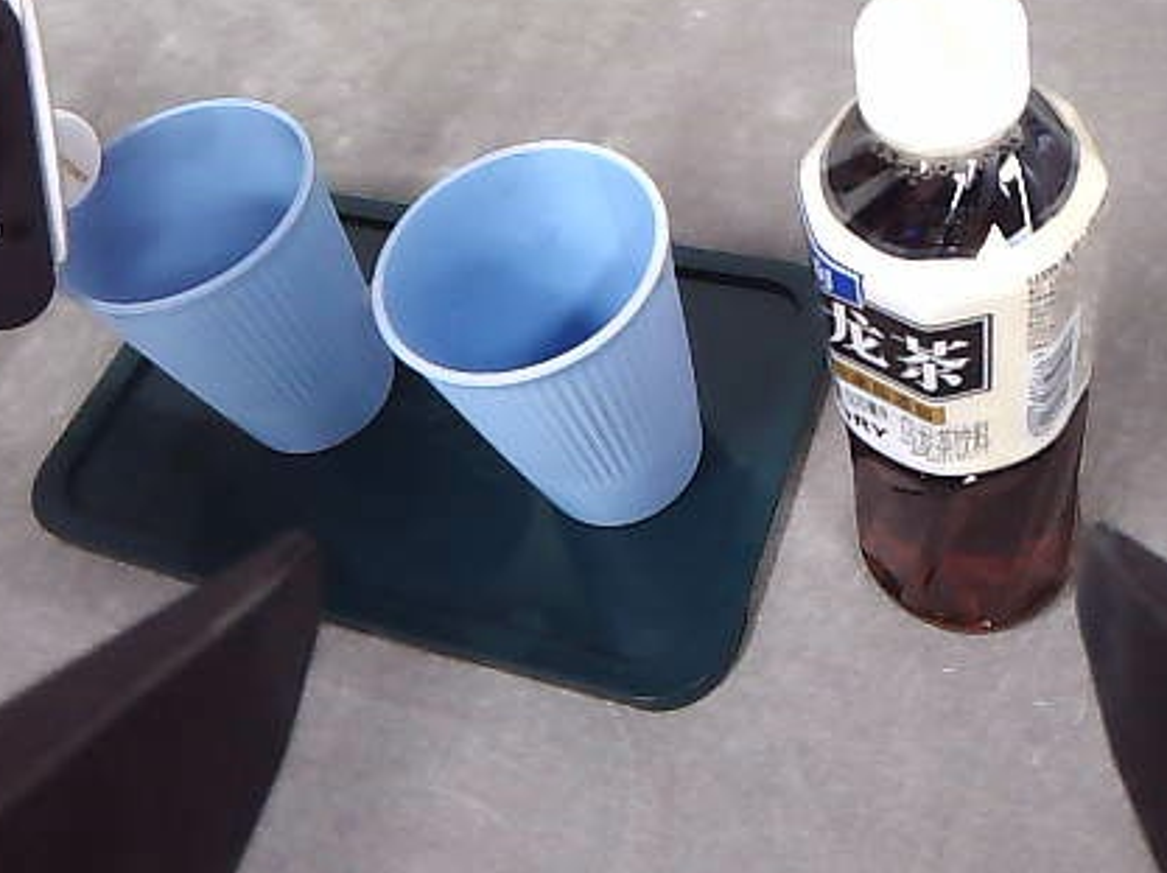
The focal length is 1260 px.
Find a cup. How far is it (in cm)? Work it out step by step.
Location: (521, 286)
Edge pixels: (438, 186), (701, 437)
Apparent size = √((701 − 438)² + (437 − 186)²) = 364 px
Actual size ≈ 11.3 cm
Distance = focal length × actual size / apparent size = 1260 × 11.3 / 364 = 39.1 cm
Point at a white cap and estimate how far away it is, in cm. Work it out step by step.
Location: (944, 34)
Edge pixels: (854, 64), (1028, 64)
Apparent size = 1028 − 854 = 174 px
Actual size ≈ 3.0 cm
Distance = focal length × actual size / apparent size = 1260 × 3.0 / 174 = 21.7 cm
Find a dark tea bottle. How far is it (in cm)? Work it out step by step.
Location: (950, 188)
Edge pixels: (824, 302), (1092, 302)
Apparent size = 1092 − 824 = 268 px
Actual size ≈ 5.4 cm
Distance = focal length × actual size / apparent size = 1260 × 5.4 / 268 = 25.4 cm
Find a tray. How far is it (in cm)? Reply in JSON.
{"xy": [454, 558], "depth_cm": 40.9}
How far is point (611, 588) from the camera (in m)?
0.39
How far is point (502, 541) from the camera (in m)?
0.41
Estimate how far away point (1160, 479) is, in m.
0.38
